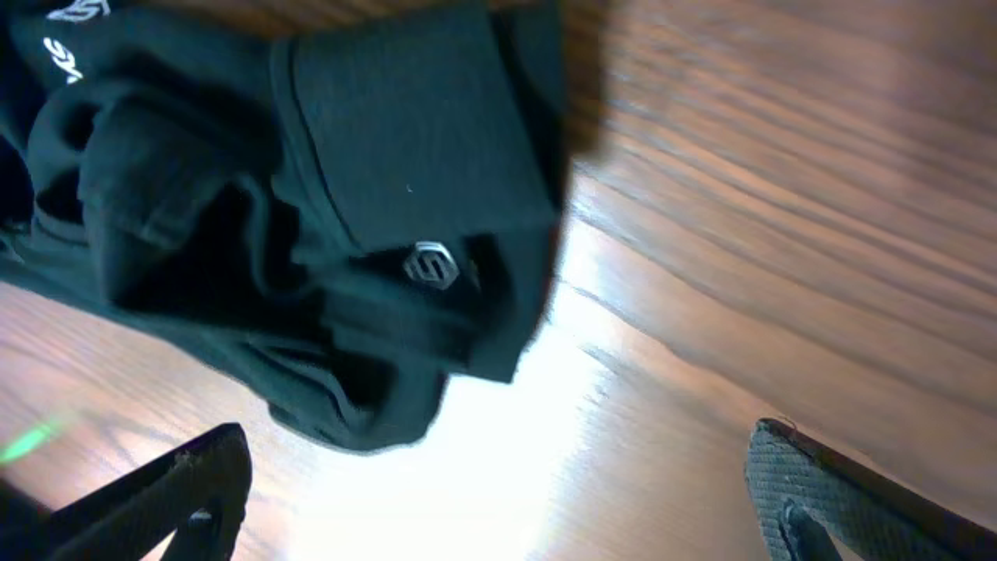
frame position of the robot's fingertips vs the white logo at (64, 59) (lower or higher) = Lower.
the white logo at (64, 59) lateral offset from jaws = Left 16 cm.
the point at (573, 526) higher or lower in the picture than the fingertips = Lower.
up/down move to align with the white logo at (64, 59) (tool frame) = Up 7 cm.
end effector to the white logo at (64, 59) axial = 13 cm.
